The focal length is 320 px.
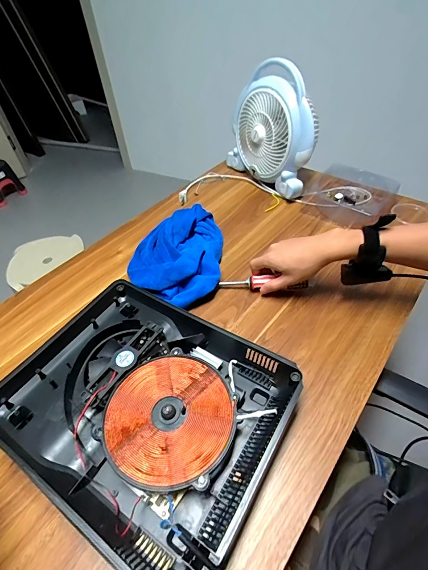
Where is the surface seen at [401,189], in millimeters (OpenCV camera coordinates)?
(432, -220, 736)

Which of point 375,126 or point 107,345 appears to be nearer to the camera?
point 107,345

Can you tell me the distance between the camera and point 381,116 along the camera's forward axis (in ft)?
1.754

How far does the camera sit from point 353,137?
657 mm

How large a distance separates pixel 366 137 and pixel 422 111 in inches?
6.21

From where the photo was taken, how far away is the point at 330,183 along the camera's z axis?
0.786 meters

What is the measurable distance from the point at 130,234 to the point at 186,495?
0.532 metres

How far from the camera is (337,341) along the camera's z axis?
19.79 inches

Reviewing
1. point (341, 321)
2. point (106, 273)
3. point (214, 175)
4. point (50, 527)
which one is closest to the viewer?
point (50, 527)

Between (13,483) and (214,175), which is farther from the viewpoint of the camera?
(214,175)

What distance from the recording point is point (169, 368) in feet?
1.391

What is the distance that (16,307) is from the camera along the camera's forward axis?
1.930 feet

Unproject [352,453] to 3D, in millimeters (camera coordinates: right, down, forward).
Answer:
(240, 293, 556)

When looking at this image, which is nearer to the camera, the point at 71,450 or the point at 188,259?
the point at 71,450

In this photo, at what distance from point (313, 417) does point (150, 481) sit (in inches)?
8.60

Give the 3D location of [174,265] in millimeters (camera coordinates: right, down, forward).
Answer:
(-68, -34, 549)

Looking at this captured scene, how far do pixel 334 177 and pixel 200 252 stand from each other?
1.578ft

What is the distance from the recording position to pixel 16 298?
23.62 inches

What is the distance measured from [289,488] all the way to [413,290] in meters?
0.377

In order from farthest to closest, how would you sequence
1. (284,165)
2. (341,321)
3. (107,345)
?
(284,165) > (341,321) > (107,345)

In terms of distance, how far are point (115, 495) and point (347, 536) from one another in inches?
11.81

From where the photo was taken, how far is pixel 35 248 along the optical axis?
3.664 feet

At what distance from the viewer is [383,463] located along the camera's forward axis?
0.543m
